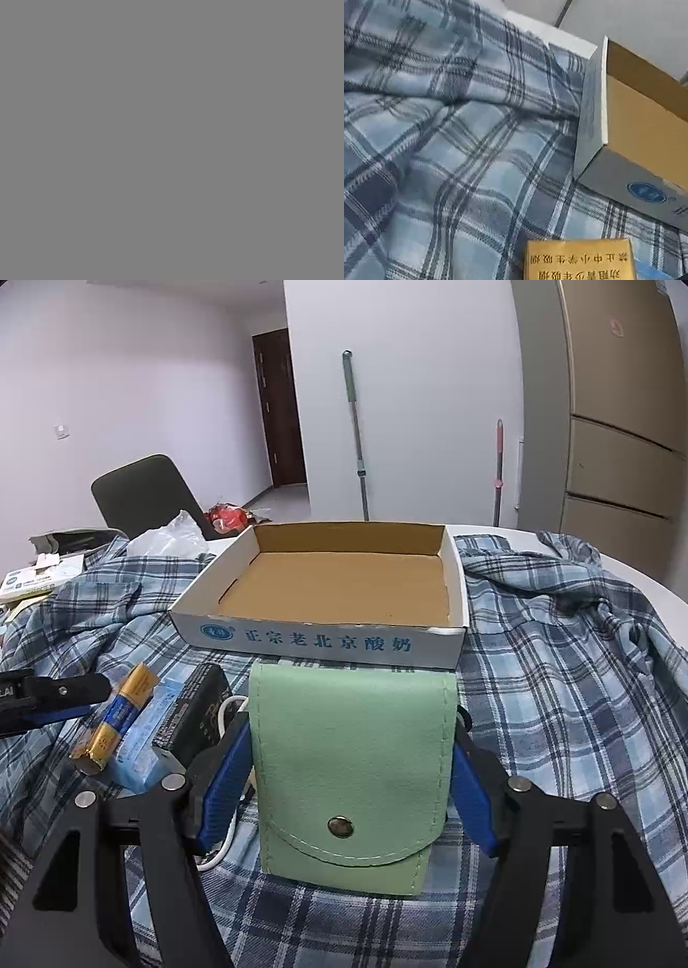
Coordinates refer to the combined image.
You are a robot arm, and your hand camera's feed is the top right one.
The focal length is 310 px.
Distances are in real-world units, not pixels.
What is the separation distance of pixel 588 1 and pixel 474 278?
1351mm

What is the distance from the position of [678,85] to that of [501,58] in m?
0.21

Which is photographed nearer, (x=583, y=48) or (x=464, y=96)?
(x=464, y=96)

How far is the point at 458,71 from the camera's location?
20.5 cm

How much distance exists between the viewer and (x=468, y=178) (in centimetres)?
17.8

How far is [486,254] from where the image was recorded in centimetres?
13.8

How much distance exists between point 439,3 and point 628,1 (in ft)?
4.08

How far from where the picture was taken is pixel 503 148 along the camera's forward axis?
20.7cm

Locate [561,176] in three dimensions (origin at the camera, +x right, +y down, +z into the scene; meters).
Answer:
(0.031, 0.025, 0.214)

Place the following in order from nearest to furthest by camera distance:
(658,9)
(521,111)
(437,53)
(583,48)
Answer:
1. (437,53)
2. (521,111)
3. (583,48)
4. (658,9)

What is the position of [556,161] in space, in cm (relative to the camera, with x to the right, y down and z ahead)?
(2.9, 1.6, 22.4)

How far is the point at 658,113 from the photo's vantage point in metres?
0.33

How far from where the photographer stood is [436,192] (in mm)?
159

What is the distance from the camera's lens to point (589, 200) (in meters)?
0.21

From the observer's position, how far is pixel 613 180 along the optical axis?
198 mm

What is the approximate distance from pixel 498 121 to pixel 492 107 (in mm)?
10

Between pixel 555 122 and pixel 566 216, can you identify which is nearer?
pixel 566 216
